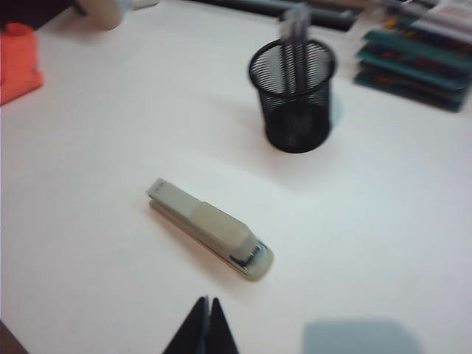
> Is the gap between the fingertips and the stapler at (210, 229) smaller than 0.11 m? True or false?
False.
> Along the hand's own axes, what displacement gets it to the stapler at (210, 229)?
0.022 m to the left / 0.122 m down / 0.175 m forward.
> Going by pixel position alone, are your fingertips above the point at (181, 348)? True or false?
True.
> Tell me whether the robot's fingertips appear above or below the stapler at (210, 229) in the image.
Below.
